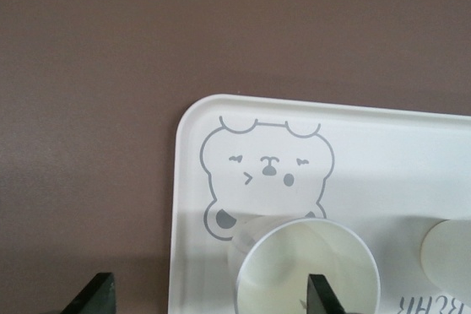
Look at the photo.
To align with the gripper, the tray seen at (x=387, y=173) must be shifted in the image frame to the left.
To reach the cup seen at (x=274, y=251), the tray seen at (x=387, y=173) would have to move horizontally in the image, toward the left.
Sliding the tray seen at (x=387, y=173) over to the cup seen at (x=274, y=251) would move it in the image in this vertical direction: down.
